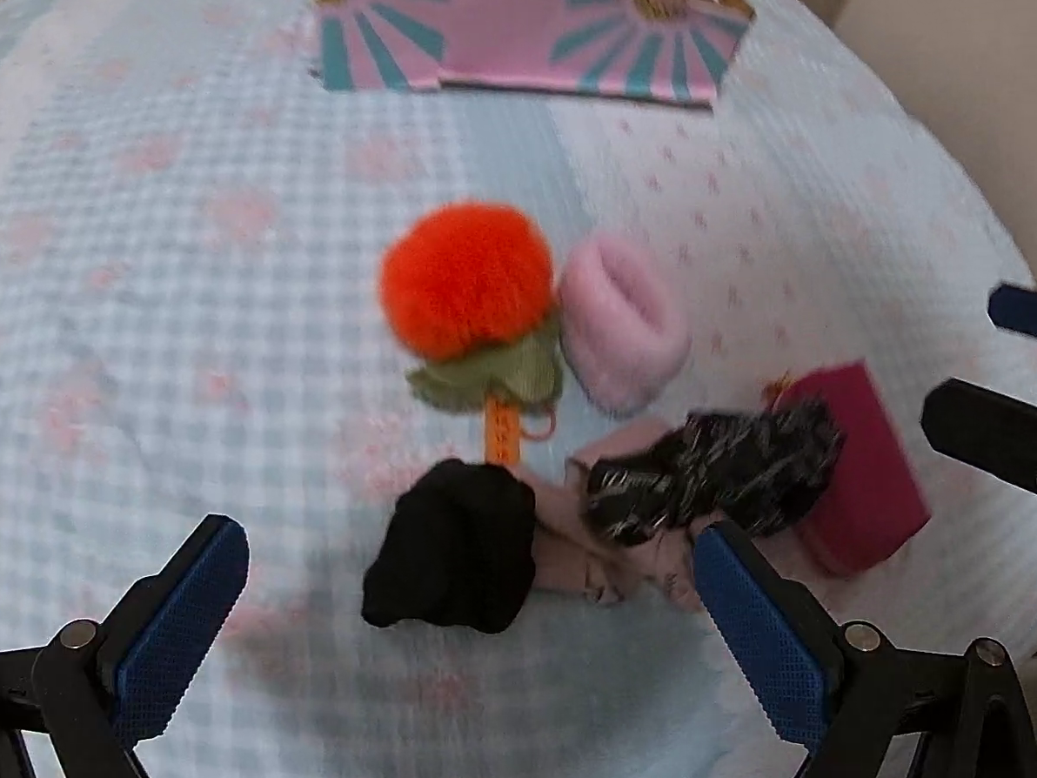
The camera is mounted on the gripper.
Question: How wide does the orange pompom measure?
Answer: Approx. 3.3 inches.

